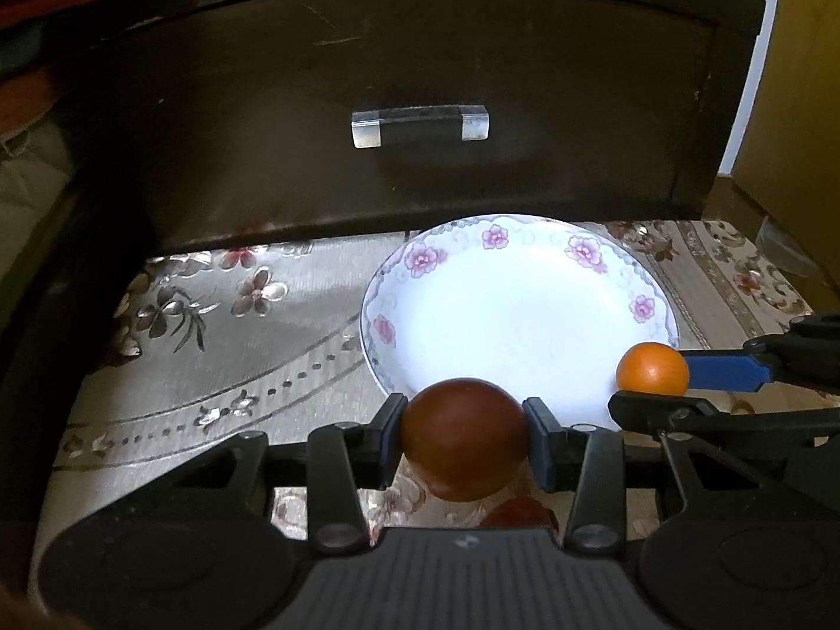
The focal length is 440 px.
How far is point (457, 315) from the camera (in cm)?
26.8
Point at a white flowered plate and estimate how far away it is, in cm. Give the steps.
Position in the image: (521, 307)
Opposite edges: (367, 287), (678, 344)
Apparent size = sqrt((678 - 367)^2 + (344 - 287)^2) = 316 px
Physical size: about 17.9 cm
Distance from the camera = focal length * physical size / apparent size = 440 * 17.9 / 316 = 24.9 cm
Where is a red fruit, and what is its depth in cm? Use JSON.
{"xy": [518, 513], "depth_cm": 16.9}
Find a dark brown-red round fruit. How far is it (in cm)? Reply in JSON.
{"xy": [465, 446], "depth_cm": 12.3}
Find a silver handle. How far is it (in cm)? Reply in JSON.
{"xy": [419, 126], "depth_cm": 26.2}
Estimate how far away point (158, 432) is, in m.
0.20
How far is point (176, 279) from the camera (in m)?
0.28
